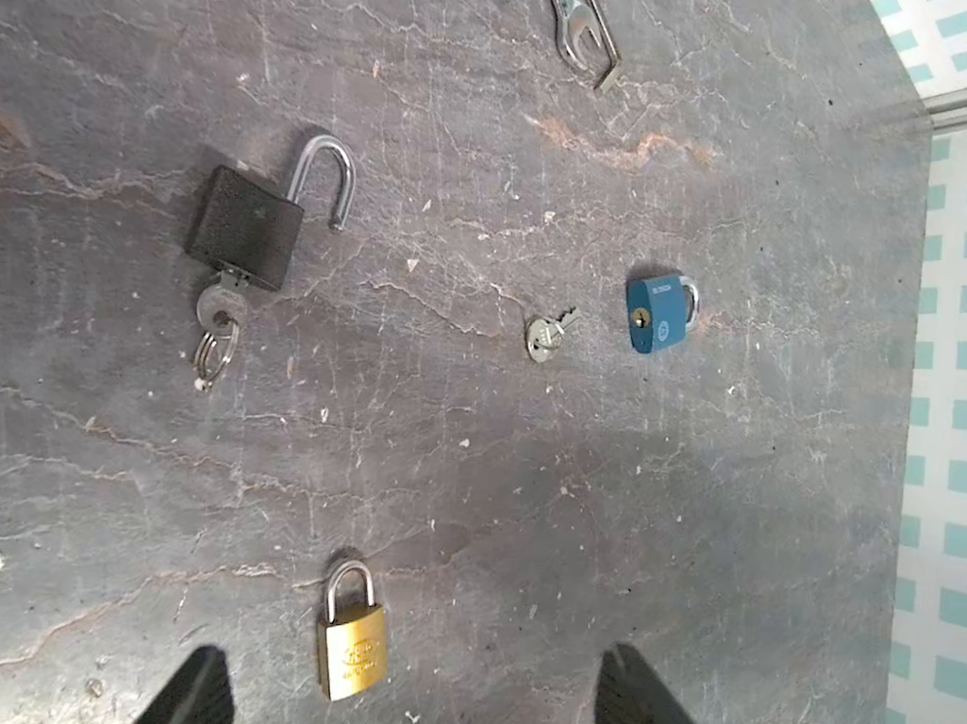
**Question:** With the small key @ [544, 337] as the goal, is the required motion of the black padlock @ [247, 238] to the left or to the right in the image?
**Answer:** right

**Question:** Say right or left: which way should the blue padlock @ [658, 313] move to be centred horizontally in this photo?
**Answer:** left

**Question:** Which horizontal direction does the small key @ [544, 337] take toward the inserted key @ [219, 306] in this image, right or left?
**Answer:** left

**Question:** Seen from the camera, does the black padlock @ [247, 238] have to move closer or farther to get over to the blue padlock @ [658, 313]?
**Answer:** farther

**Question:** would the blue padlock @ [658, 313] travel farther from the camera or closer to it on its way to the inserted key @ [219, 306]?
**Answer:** closer

